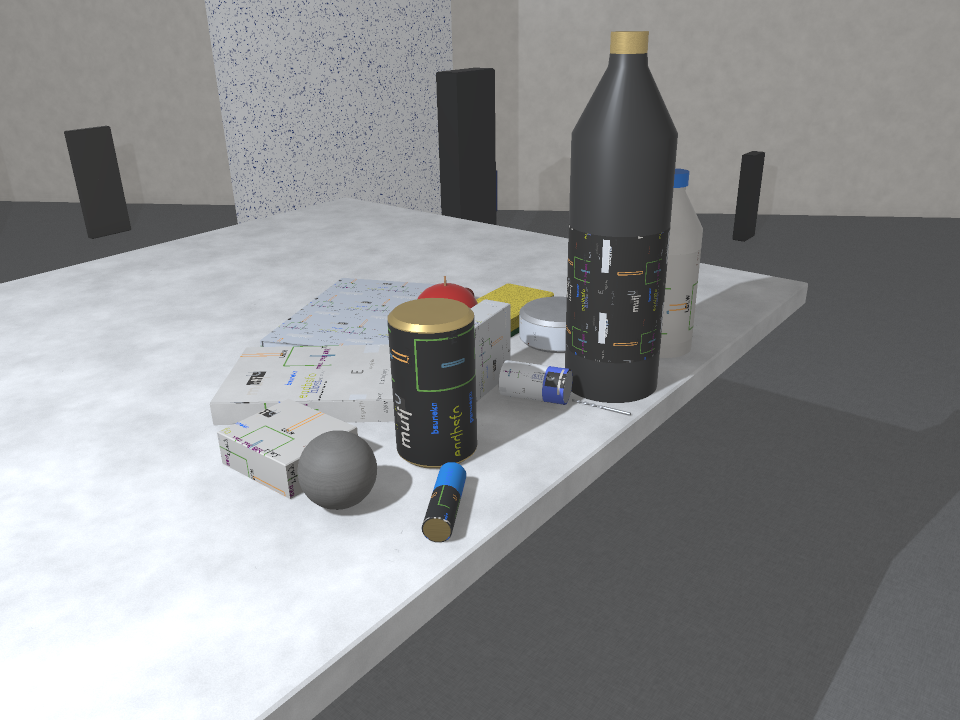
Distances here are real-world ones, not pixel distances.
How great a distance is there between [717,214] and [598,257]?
136.29 inches

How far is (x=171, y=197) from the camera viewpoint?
4.312m

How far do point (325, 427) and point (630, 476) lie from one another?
4.091 ft

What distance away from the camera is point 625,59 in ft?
2.037

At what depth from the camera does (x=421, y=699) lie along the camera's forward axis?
3.958 ft

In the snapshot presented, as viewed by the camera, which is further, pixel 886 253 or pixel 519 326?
pixel 886 253

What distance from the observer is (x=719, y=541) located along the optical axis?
1.544m

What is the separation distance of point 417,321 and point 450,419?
8.1cm

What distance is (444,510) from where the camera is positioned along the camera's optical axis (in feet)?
1.749

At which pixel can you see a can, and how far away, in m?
[433, 381], 0.583 m

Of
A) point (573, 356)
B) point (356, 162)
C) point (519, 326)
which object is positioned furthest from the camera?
point (356, 162)

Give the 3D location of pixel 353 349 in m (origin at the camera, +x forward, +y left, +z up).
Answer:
(0.782, 0.126, 0.010)

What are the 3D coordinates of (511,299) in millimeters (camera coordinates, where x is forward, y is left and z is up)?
(899, -36, 69)

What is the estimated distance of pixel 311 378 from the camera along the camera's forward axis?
723mm

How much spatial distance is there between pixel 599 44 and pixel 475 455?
3.454 m

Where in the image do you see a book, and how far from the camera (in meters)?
[309,382], 0.715 meters

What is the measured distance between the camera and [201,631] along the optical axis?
46.2 centimetres

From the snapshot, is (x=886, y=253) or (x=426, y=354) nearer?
(x=426, y=354)

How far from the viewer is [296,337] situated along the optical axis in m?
0.838
